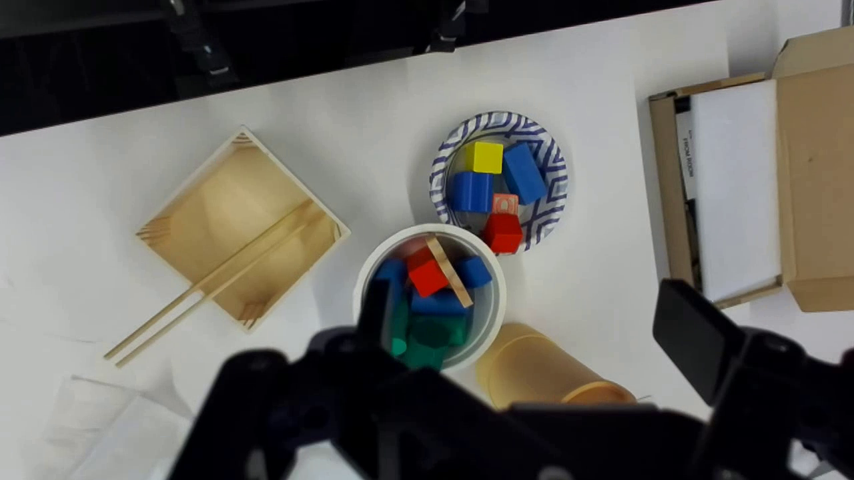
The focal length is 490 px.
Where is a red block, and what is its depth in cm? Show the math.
Location: (502, 232)
Opposite edges: (482, 234), (522, 234)
Size in the image = 522 - 482 = 40 px
Real size ≈ 4.3 cm
Depth = focal length × real size / size in the image = 490 × 4.3 / 40 = 52.7 cm
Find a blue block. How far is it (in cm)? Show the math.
Location: (523, 177)
Opposite edges: (509, 148), (534, 201)
Size in the image = √((534 - 509)² + (201 - 148)²) = 59 px
Real size ≈ 6.1 cm
Depth = focal length × real size / size in the image = 490 × 6.1 / 59 = 50.7 cm
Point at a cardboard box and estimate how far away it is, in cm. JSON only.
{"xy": [814, 67], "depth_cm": 54.0}
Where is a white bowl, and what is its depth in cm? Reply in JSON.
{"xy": [458, 241], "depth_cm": 48.5}
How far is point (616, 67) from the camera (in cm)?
56.2
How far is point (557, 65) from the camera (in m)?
0.544
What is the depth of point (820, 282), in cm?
58.6
